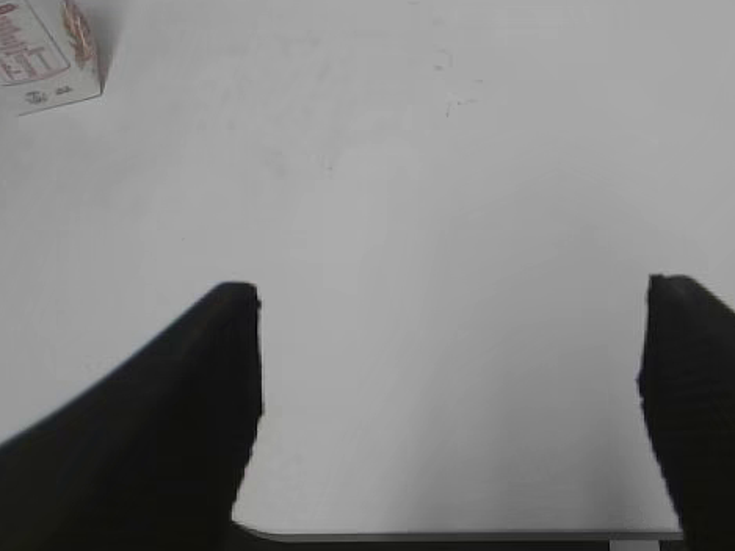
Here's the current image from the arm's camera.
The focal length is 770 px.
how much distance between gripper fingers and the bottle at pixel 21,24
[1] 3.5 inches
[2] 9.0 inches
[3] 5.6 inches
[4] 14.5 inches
[4] 14.5 inches

